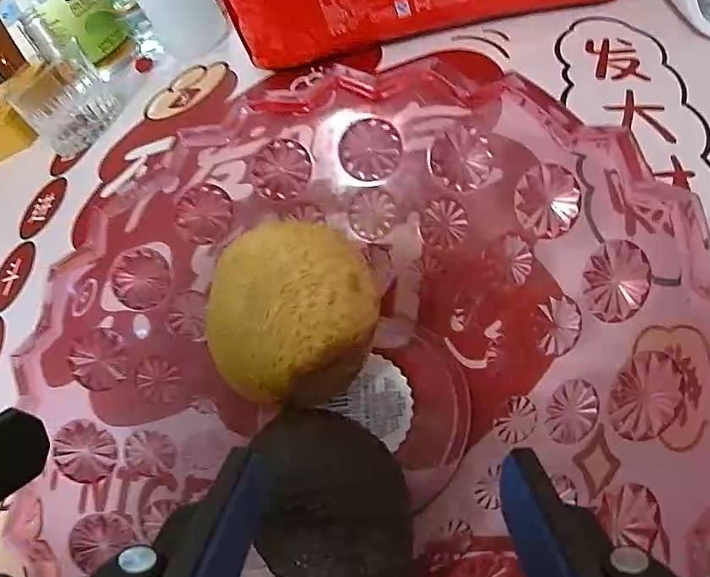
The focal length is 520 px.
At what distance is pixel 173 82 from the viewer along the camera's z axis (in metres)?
0.412

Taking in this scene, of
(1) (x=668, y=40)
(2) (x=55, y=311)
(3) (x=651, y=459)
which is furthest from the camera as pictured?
(1) (x=668, y=40)

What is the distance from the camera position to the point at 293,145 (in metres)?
0.236

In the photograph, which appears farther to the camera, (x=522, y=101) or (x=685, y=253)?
(x=522, y=101)

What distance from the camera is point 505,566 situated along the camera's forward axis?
16.3cm

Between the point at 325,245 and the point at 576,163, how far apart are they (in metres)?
0.098

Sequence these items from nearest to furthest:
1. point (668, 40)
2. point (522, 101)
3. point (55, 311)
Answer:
point (522, 101)
point (55, 311)
point (668, 40)

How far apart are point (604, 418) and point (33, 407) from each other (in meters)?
0.220

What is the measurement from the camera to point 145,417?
0.211 m

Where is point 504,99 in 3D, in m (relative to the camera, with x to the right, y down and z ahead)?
(0.058, -0.076, 0.191)

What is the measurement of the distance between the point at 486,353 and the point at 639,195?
88 millimetres

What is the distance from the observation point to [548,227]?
0.189 m

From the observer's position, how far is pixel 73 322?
209 mm

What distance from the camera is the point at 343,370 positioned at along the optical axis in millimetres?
192

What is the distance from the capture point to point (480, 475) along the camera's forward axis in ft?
0.596

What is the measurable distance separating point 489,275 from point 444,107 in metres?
0.073

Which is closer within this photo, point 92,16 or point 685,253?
point 685,253

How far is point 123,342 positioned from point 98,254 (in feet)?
0.141

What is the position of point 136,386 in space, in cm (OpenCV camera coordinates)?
(-9.8, 4.3, 21.5)

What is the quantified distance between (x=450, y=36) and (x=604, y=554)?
34.5 cm

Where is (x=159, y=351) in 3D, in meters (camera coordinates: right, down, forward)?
(-0.091, 0.028, 0.227)

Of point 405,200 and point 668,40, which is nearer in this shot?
point 405,200

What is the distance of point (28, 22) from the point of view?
42.7 cm
